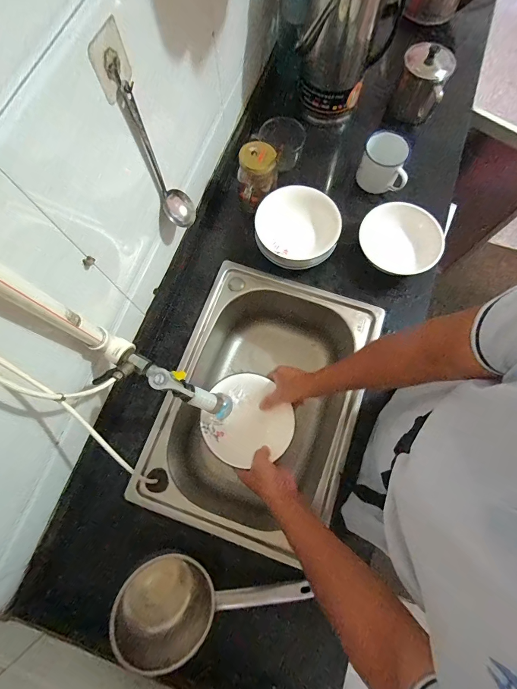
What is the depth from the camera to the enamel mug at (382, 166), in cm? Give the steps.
Opposite edges: (382, 129), (382, 194)
Physical size across the line of sight ≈ 14.0 cm
Apparent size = 194 − 129 = 65 px
Focal length ≈ 320 px
Distance = focal length × physical size / apparent size = 320 × 14.0 / 65 = 68.9 cm
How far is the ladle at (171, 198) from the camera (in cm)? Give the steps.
Opposite edges: (120, 86), (193, 224)
Physical size across the line of sight ≈ 22.7 cm
Apparent size = √((193 − 120)² + (224 − 86)²) = 156 px
Distance = focal length × physical size / apparent size = 320 × 22.7 / 156 = 46.6 cm
